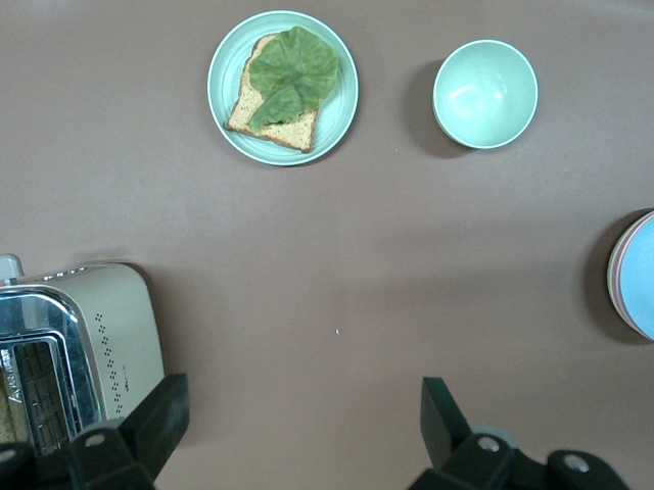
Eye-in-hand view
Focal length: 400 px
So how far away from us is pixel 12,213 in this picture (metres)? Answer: 0.545 metres
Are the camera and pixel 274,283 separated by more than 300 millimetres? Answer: yep
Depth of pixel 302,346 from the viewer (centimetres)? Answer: 57.8 centimetres
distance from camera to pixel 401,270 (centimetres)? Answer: 57.1 centimetres
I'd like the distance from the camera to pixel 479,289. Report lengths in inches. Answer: 22.7 inches
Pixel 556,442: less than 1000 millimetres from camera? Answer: yep
